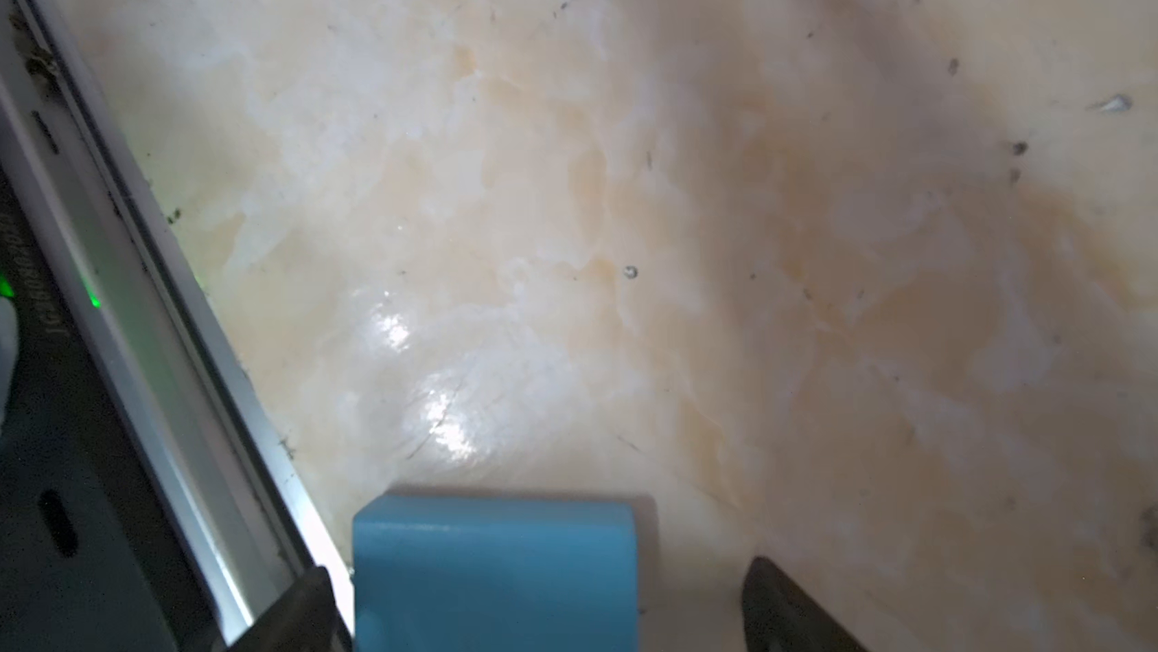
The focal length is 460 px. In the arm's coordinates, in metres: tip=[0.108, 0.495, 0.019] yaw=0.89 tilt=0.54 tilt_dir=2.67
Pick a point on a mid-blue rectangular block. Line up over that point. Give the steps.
Mid-blue rectangular block: pixel (495, 586)
Spot straight below the gripper: (530, 598)
Offset right in the picture ~ -0.006 m
Offset up in the picture ~ 0.004 m
Picture right, in the arm's axes = (cos(yaw), sin(yaw)) = (cos(0.89), sin(0.89)) = (0.629, 0.777)
Picture up, in the arm's axes = (-sin(yaw), cos(yaw)) = (-0.777, 0.629)
Move = offset right * picture right + offset up * picture up = -0.006 * (0.629, 0.777) + 0.004 * (-0.777, 0.629) = (-0.007, -0.002) m
Goal = tip + move = (0.108, 0.495) + (-0.007, -0.002) = (0.101, 0.493) m
Distance to move = sqrt((-0.007)**2 + (-0.002)**2) = 0.007 m
Lined up already (within 0.02 m)? 0.007 < 0.02, so yes
